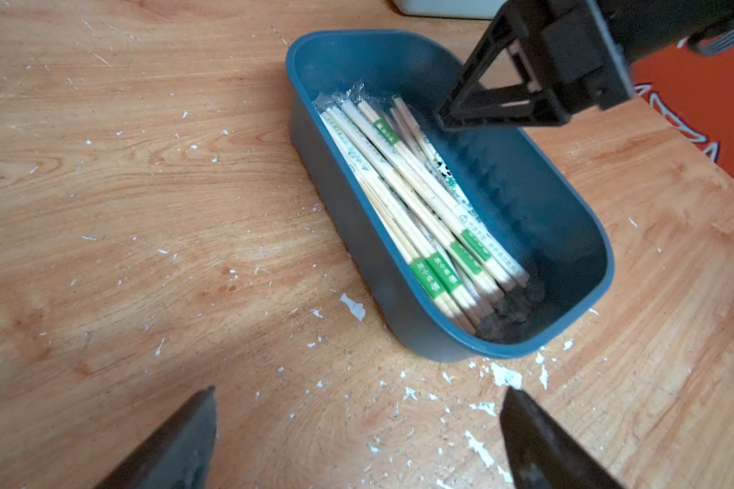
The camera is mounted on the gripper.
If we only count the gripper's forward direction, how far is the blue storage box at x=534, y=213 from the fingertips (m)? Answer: 0.181 m.
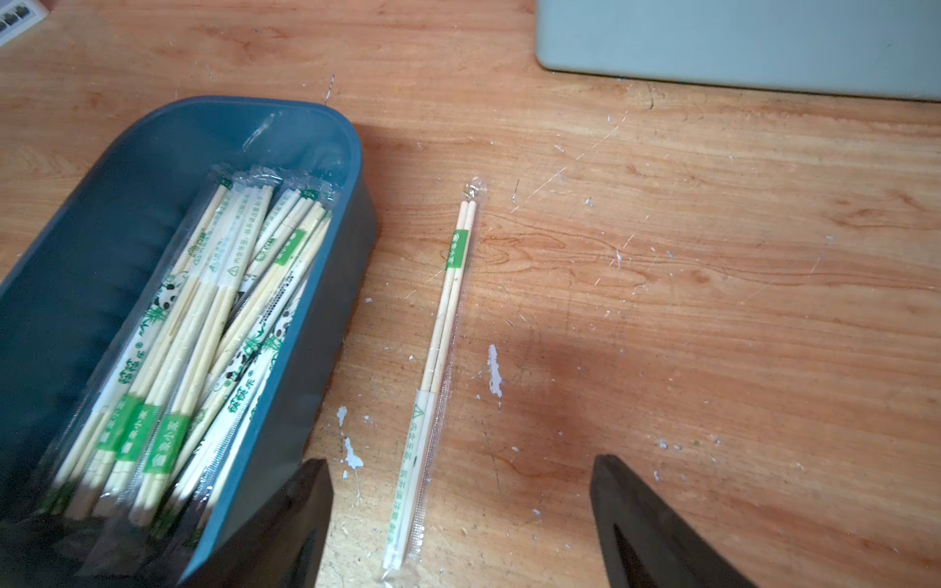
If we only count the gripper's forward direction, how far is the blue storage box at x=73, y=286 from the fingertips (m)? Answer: 0.106 m.
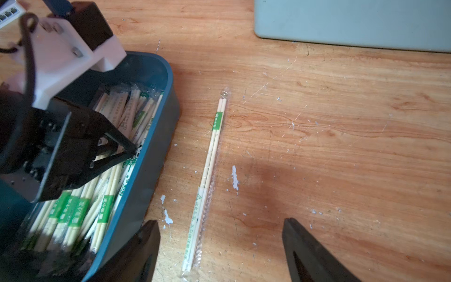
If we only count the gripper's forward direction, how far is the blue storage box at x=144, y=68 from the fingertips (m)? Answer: 0.172 m.
